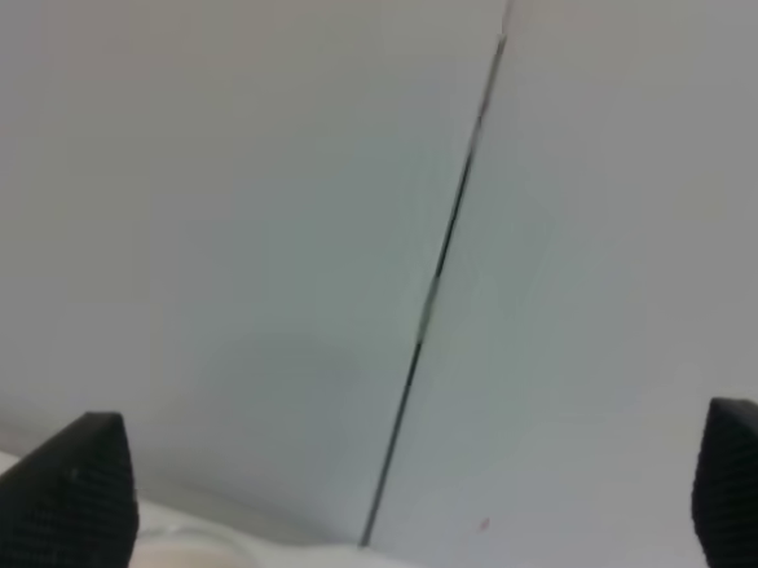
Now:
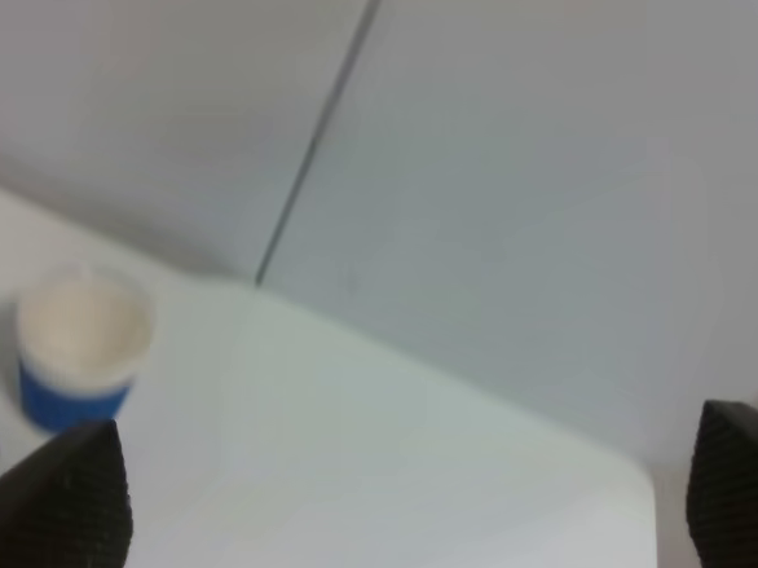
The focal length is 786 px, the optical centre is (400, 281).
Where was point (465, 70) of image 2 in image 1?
[557, 203]
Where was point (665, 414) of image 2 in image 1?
out of view
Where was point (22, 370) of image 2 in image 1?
out of view
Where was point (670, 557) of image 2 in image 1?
out of view
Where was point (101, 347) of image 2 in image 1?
out of view
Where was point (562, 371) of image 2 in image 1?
out of view
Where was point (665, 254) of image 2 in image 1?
out of view
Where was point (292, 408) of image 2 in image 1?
out of view
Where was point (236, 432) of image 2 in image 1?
out of view
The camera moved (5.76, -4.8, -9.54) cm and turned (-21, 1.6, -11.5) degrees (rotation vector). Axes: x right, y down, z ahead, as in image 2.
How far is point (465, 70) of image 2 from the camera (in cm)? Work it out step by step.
Same point in image 1: (557, 203)
Lens distortion: small
With the camera's turn undone = (557, 203) rotated by (21, -1.6, 11.5) degrees = (594, -74)
Disparity in y = -74 - 70 = -144 px
Pixels from centre = -74 - 281 = -355 px
Depth = (focal length * move down - pixels from centre * move ahead) / disparity = (786 * (-4.8) - (-355) * (-9.54)) / (-144) = (-3772.8 - 3386.7) / (-144) = -7159.5 / (-144) = 49.7 cm
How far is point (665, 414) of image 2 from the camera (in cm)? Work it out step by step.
Same point in image 1: out of view, so can't triangulate
Estimated depth ~ 66.0 cm
